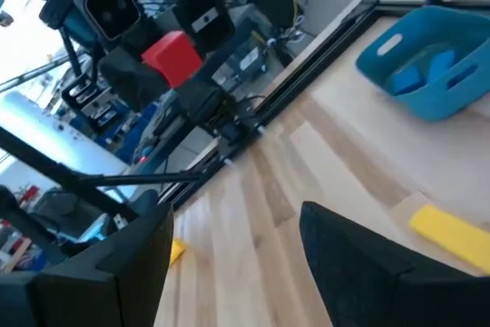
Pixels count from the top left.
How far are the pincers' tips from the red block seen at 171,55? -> around 6.5 inches
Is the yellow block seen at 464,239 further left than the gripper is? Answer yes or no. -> no
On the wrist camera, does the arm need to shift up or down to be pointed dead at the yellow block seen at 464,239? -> down
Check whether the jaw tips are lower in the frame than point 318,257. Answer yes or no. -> no
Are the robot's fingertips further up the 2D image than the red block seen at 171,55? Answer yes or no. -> no
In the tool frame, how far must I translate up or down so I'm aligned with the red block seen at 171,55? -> 2.2 inches up
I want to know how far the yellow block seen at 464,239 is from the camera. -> around 9.2 inches
